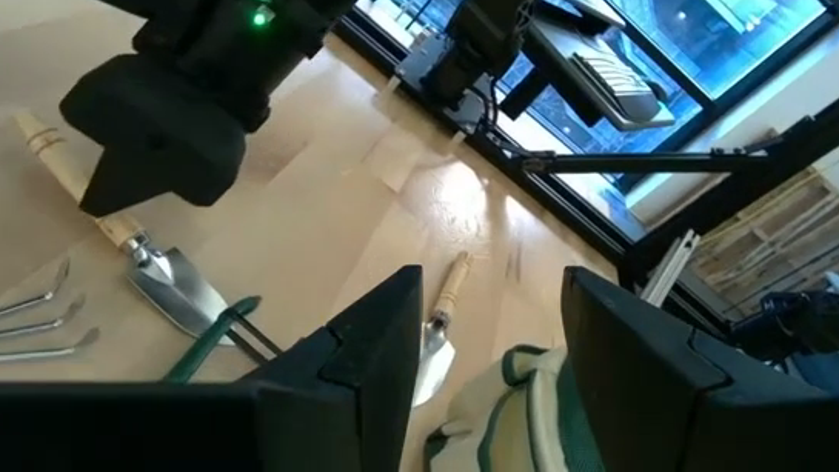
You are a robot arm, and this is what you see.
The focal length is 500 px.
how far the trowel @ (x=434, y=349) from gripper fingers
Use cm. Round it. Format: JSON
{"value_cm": 29}
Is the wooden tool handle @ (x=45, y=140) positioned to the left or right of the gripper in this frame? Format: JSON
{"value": "left"}
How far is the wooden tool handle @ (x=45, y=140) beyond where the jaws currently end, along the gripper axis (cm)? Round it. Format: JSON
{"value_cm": 17}
